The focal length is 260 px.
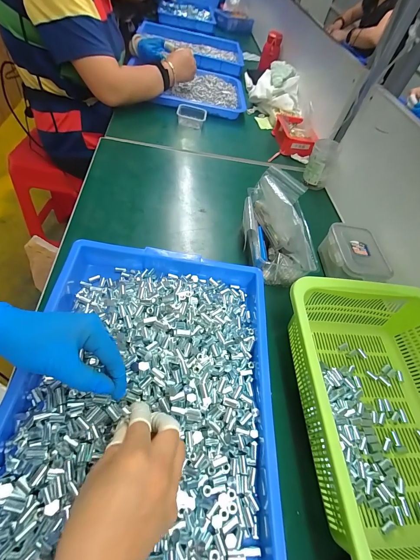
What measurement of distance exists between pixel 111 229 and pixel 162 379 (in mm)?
299

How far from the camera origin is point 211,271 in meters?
0.424

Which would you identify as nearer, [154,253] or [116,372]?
[116,372]

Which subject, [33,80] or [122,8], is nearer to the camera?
[33,80]

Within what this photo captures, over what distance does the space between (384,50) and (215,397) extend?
0.756 m

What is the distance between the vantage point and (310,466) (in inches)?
13.83

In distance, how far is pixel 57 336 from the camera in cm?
23.0

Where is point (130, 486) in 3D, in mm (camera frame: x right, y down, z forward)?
(-56, 147, 185)

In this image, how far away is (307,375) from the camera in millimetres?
366

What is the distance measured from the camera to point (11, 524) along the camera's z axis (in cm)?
23.2

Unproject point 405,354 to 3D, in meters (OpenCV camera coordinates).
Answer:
(0.315, 0.119, 0.420)

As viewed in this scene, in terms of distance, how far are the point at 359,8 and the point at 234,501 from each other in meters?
2.459

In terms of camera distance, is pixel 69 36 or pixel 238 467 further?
pixel 69 36

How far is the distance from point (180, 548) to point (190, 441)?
85 mm

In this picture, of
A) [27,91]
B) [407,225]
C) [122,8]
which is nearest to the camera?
[407,225]

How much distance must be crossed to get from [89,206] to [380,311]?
0.530 metres

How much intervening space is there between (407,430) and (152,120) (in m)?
0.869

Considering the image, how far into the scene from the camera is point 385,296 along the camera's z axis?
0.389 meters

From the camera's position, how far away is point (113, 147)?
24.20 inches

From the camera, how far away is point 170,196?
0.554m

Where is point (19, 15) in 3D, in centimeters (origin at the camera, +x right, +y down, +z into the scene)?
(-45.2, -62.8, 62.0)

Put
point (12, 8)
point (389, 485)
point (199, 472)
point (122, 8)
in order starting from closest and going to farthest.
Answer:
point (199, 472), point (389, 485), point (12, 8), point (122, 8)

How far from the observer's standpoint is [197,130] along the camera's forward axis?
0.752 m
